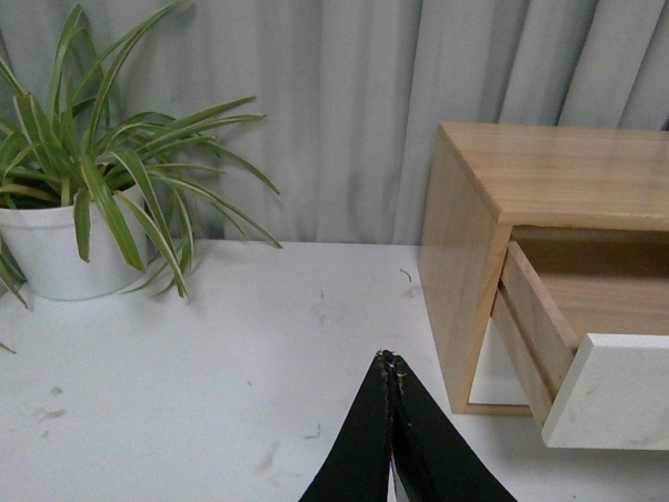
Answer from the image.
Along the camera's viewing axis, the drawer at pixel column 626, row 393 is 21.9 cm out.
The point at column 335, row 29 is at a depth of 52.9 cm.
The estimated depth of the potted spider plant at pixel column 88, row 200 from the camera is 43.8 cm.
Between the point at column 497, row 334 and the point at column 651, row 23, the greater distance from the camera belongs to the point at column 651, row 23.
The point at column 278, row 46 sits 54.9 cm from the camera.
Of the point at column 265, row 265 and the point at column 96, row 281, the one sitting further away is the point at column 265, row 265.
